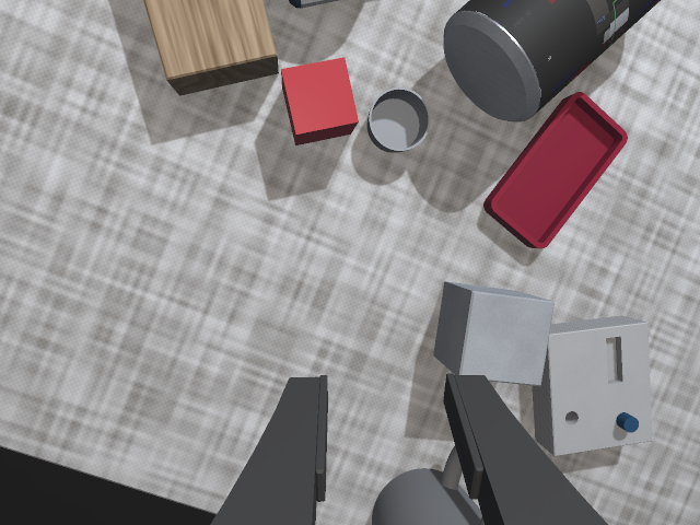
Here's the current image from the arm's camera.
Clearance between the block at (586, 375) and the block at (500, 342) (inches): 0.5 inches
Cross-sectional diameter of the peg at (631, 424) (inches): 0.4 inches
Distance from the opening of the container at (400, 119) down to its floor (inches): 0.6 inches
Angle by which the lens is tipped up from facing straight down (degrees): 8°
